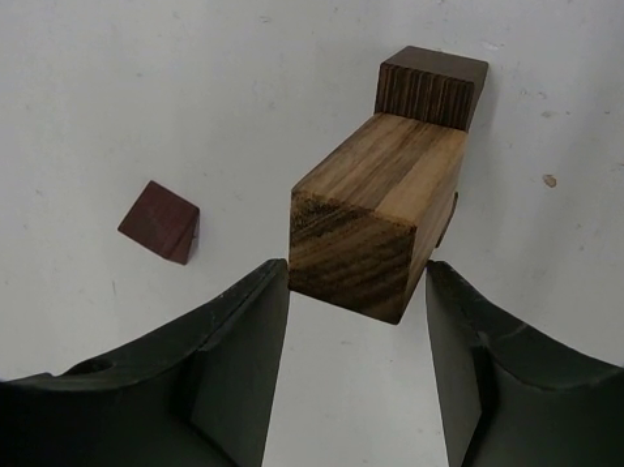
### Which way should the dark brown block near 431,86 slide to get closer to the centre of the photo, right or left?
Left.

### Always grabbing the leftmost remaining item in view, which of the dark brown block near 431,86 or the dark reddish-brown block near 162,221 gets picked second?
The dark brown block.

### Under the convention that brightness falls off with distance from the lens in a depth image, which object shows up more brightly, the dark brown block near 431,86 or the dark reddish-brown block near 162,221?
The dark brown block.

### Measuring distance in pixels from the image's bottom edge, which of the dark brown block near 431,86 or the dark reddish-brown block near 162,221 is farther?
The dark brown block.

